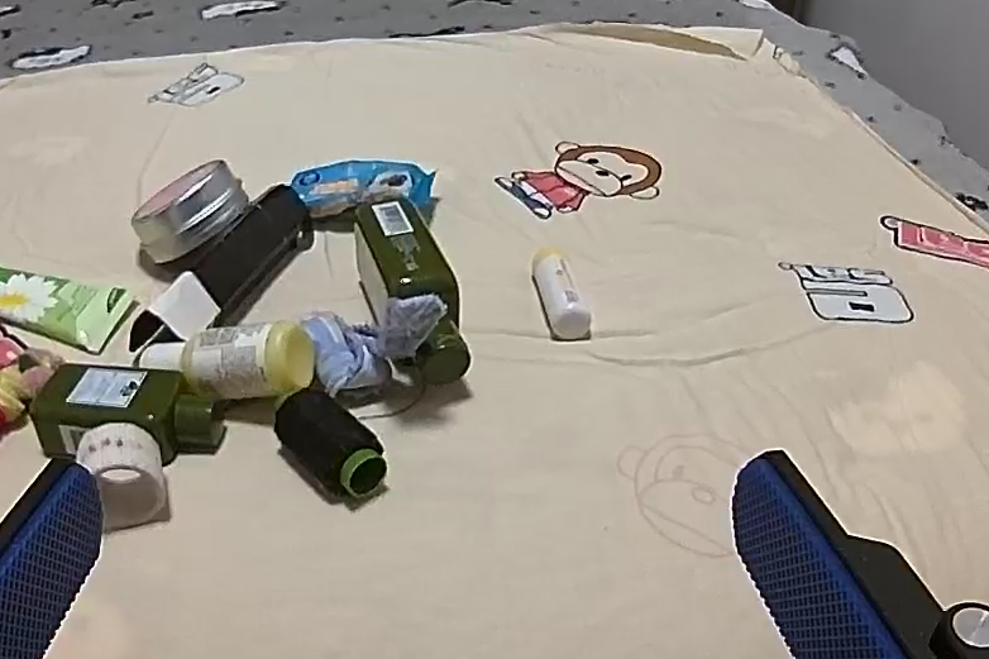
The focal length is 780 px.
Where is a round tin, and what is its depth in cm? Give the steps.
Position in the image: (190, 210)
Opposite edges: (142, 252), (236, 175)
Size in the image = √((236 - 142)² + (252 - 175)²) = 122 px
Physical size ≈ 6.8 cm
Distance = focal length · physical size / size in the image = 780 · 6.8 / 122 = 43.5 cm
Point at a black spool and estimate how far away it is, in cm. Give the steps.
Position in the image: (329, 440)
Opposite edges: (285, 402), (377, 494)
Size in the image = √((377 - 285)² + (494 - 402)²) = 130 px
Physical size ≈ 5.1 cm
Distance = focal length · physical size / size in the image = 780 · 5.1 / 130 = 30.6 cm
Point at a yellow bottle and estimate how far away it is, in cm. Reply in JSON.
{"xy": [244, 362], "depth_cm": 31.2}
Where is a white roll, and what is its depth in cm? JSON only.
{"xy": [124, 466], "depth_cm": 26.0}
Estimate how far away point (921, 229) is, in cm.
43.9
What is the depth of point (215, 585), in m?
0.254
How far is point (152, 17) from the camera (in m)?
0.862
